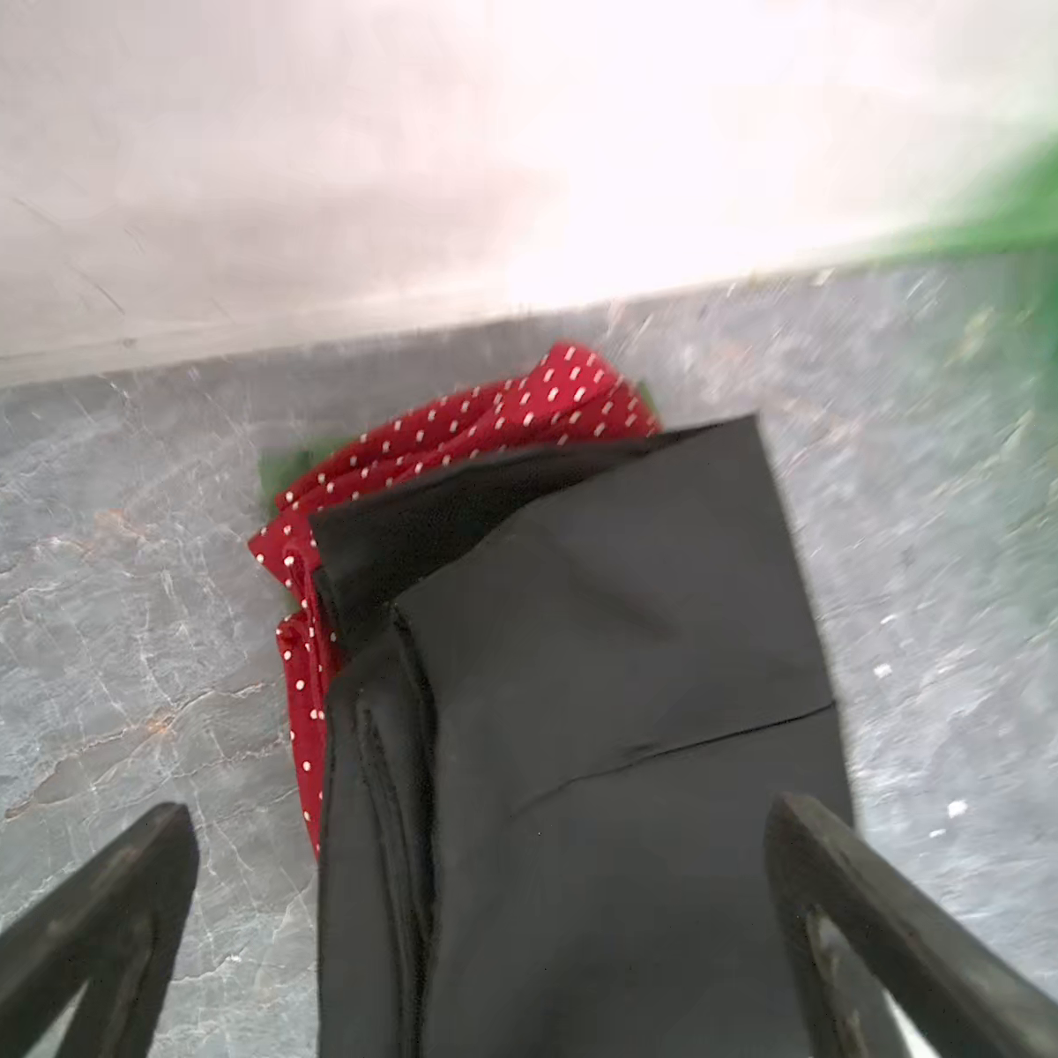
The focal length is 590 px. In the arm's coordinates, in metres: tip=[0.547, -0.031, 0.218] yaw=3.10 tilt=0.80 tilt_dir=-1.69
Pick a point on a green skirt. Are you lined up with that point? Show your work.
Green skirt: at (279, 473)
Going straight down, the gripper lands at: (456, 779)
Gap right in the image ≈ -0.092 m
Gap up in the image ≈ 0.133 m
Image right, in the arm's axes = (cos(yaw), sin(yaw)) = (cos(3.10), sin(3.10)) = (-0.999, 0.042)
Image up, in the arm's axes = (-sin(yaw), cos(yaw)) = (-0.042, -0.999)
Move = gap right × image right + gap up × image up = -0.092 × (-0.999, 0.042) + 0.133 × (-0.042, -0.999) = (0.086, -0.137) m
Goal = tip + move = (0.547, -0.031) + (0.086, -0.137) = (0.633, -0.168) m
Length of the move = √(0.086² + (-0.137)²) = 0.162 m
Lined up (within 0.02 m)? 0.162 ≥ 0.02, so no
